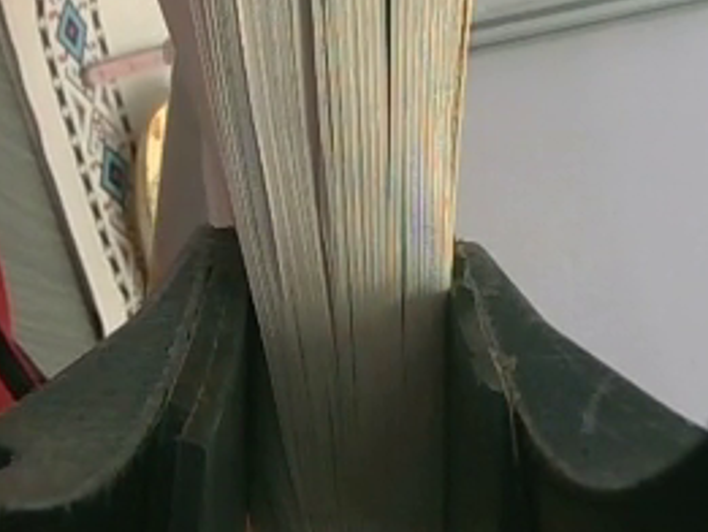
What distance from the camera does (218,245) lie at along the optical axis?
137mm

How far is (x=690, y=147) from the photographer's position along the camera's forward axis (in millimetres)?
901

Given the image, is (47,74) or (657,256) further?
(657,256)

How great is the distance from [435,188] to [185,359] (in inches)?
1.30

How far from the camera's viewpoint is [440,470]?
0.414ft

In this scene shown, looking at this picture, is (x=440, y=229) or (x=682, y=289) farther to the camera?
(x=682, y=289)

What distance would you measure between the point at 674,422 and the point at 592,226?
2.754ft

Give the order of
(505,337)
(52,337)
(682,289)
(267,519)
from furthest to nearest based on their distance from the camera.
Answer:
(682,289) > (52,337) > (267,519) > (505,337)

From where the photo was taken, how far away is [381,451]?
0.126 meters

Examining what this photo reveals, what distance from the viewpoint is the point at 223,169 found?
114mm

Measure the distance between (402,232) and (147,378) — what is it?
1.34 inches

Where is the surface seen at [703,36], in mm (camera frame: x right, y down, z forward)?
(311, -203, 922)

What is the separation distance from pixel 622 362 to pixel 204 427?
0.814 meters

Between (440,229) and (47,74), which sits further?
(47,74)

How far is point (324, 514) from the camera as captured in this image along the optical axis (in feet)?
0.424

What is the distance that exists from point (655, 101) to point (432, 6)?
0.858m

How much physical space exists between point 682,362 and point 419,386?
0.779 m

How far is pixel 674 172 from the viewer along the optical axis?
899 mm

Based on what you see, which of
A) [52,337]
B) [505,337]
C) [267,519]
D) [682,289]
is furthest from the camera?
[682,289]

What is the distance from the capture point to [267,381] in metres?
0.123

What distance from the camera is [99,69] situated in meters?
0.688

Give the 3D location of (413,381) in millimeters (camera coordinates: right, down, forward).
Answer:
(7, 13, 124)

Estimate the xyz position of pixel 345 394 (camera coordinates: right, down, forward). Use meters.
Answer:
(-0.001, 0.014, 0.123)
